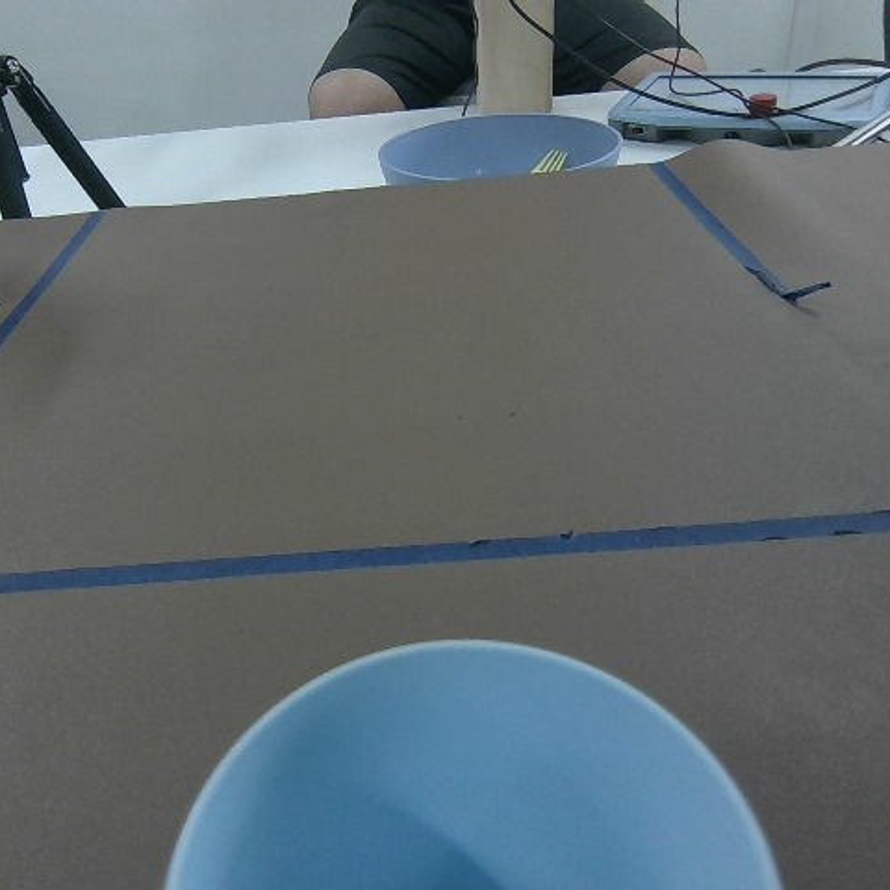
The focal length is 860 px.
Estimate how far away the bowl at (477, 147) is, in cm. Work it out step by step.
Actual size: about 19.7 cm
Edge pixels: (378, 155), (619, 134)
Size in pixels = sqrt((619 - 378)^2 + (155 - 134)^2) = 242 px
Depth = focal length * actual size / size in pixels = 860 * 19.7 / 242 = 70.0 cm
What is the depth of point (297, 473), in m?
0.335
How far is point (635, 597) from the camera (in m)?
0.265
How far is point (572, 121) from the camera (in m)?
0.756
